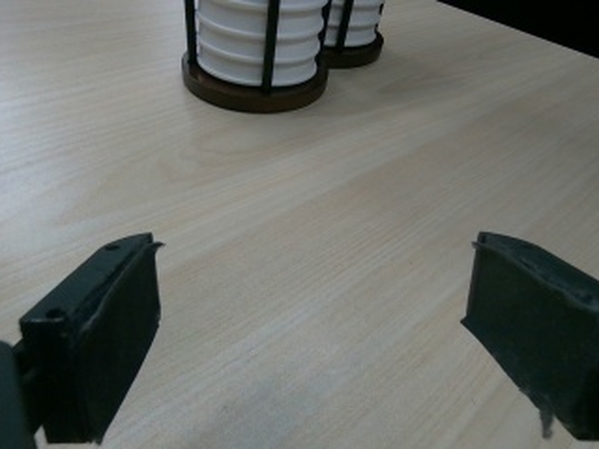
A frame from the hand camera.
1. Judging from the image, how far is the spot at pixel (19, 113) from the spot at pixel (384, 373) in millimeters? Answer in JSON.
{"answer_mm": 253}
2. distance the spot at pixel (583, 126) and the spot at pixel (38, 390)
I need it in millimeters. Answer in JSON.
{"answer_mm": 370}
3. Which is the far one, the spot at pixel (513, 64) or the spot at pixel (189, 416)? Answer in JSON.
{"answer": "spot at pixel (513, 64)"}
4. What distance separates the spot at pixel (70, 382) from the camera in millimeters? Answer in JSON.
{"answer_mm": 61}
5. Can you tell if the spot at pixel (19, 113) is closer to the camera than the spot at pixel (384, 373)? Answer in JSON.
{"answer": false}
